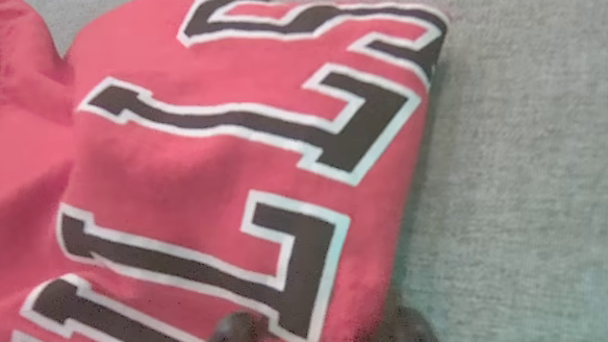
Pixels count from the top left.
The surface at (209, 136) is how far from the surface at (426, 167) in cm? No need to be exact. Leave out the unit.
Answer: 5
depth check: the surface at (277, 31) vs the surface at (223, 197), which is farther
Answer: surface at (277, 31)
What's the depth to the surface at (209, 136) in cm? No need to be exact. Leave out the unit.
Answer: 11
Which of the two, the surface at (363, 284) or the surface at (426, 167), is further from the camera?
Answer: surface at (426, 167)
